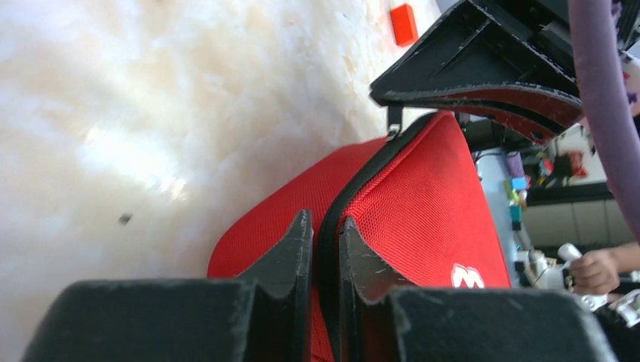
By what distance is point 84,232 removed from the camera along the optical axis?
14.1 cm

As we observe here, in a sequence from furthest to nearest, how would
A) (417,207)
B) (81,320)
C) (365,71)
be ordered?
(365,71) > (417,207) > (81,320)

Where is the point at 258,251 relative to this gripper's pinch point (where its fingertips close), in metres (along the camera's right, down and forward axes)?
(-0.034, 0.017, 0.017)

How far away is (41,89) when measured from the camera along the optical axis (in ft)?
0.448

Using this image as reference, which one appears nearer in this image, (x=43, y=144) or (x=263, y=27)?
(x=43, y=144)

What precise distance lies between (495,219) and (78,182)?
2.779 feet

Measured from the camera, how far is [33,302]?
0.411ft

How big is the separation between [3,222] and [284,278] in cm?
12.0

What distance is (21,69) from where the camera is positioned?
5.21 inches

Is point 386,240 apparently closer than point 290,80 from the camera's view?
Yes

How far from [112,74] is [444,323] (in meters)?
0.186

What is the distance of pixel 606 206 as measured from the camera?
3.636 meters

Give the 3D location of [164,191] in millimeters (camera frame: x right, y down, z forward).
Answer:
(-85, 5, 172)

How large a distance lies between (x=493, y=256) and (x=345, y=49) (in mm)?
249

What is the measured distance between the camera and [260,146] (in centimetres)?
23.1

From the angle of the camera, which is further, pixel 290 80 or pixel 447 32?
pixel 290 80

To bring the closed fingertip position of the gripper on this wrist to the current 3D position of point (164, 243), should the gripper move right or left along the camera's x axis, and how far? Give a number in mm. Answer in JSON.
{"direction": "left", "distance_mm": 83}

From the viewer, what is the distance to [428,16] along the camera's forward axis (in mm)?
621

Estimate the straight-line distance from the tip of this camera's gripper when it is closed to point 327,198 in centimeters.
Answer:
2.1

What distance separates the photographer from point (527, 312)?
31 mm

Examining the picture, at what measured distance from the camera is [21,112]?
5.13 inches

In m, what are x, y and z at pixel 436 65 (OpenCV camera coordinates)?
(0.071, -0.074, 0.207)

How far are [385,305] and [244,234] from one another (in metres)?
0.150

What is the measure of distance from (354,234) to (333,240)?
0.026m

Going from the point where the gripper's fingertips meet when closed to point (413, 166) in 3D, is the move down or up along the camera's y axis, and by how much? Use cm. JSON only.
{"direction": "up", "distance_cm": 2.8}

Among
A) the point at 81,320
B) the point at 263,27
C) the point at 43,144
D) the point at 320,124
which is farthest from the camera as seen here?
the point at 320,124

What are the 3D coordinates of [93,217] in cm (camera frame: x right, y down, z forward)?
(-10.4, 1.6, 14.5)
